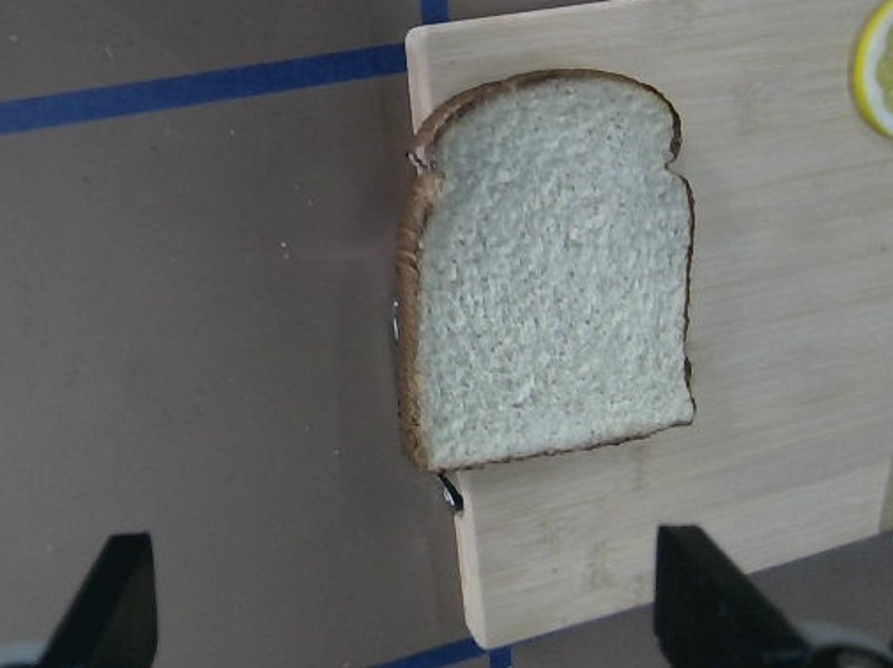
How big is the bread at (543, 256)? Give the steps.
Physical span ≈ 13.5 cm
Opposite edges: (542, 71), (546, 453)
Apparent span = sqrt((546 - 542)^2 + (453 - 71)^2) = 382 px
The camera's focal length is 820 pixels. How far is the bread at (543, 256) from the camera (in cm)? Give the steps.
Distance from the camera = focal length * physical span / apparent span = 820 * 13.5 / 382 = 29.0 cm
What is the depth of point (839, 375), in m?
0.33
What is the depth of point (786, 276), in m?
0.32
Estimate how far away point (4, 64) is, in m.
0.26
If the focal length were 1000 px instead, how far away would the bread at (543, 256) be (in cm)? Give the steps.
Distance from the camera = focal length * physical span / apparent span = 1000 * 13.5 / 382 = 35.3 cm
